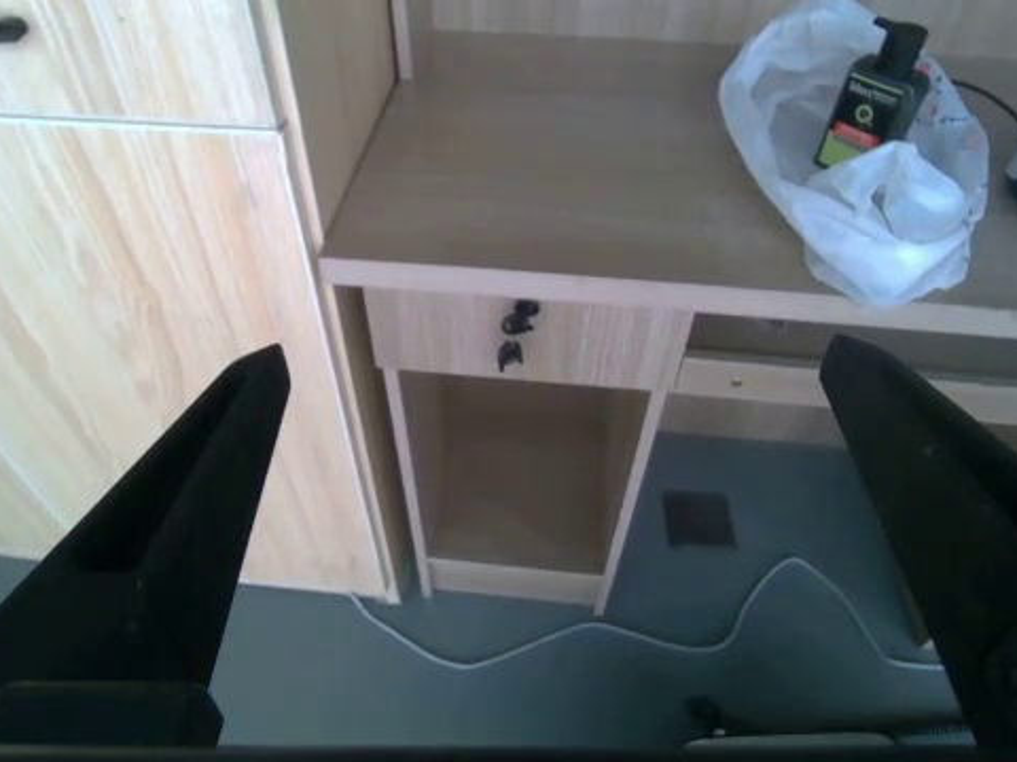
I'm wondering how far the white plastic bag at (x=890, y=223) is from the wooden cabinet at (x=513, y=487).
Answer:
Looks like 625 mm.
